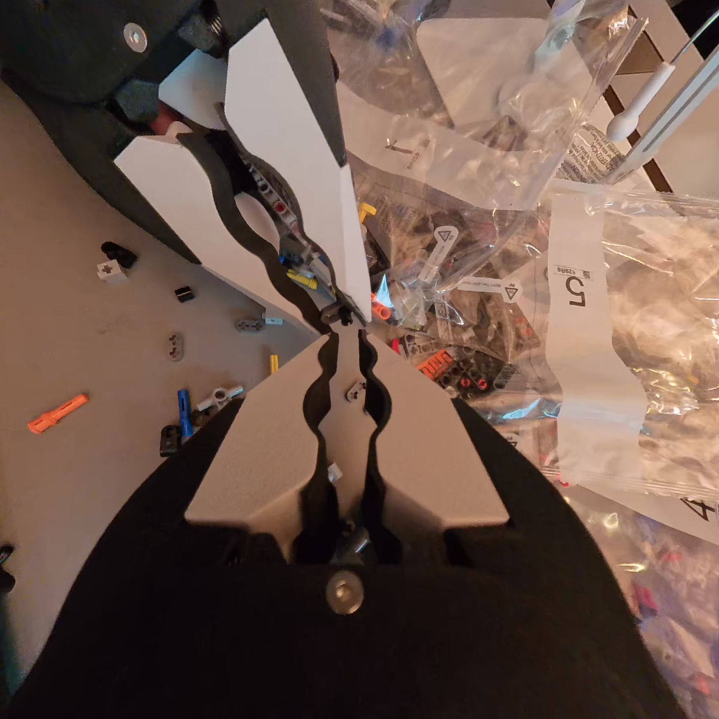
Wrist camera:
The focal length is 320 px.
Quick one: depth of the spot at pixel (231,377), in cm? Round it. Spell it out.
eighteen centimetres
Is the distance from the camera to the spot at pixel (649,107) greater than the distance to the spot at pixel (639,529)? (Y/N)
Y
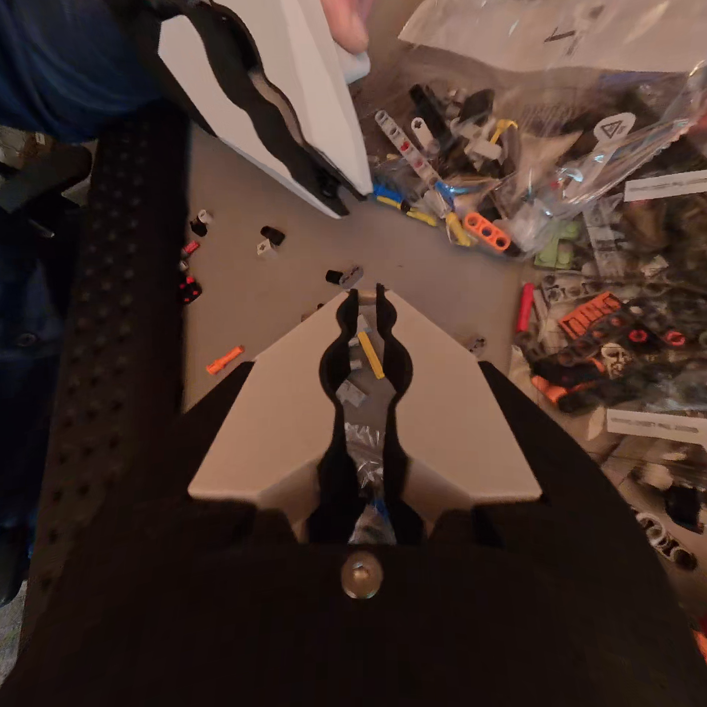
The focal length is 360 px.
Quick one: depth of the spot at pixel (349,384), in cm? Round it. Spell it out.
nineteen centimetres
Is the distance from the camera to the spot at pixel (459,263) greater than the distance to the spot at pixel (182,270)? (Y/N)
N
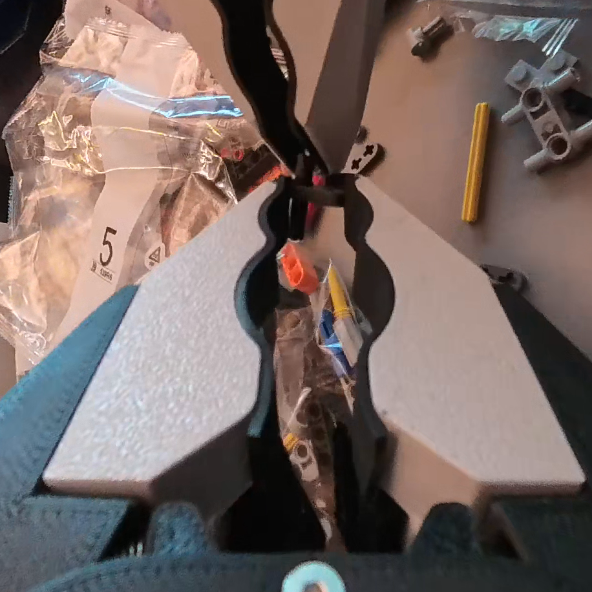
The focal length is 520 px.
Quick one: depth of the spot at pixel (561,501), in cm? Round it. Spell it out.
six centimetres
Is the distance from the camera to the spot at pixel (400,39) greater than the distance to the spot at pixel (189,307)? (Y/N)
Y
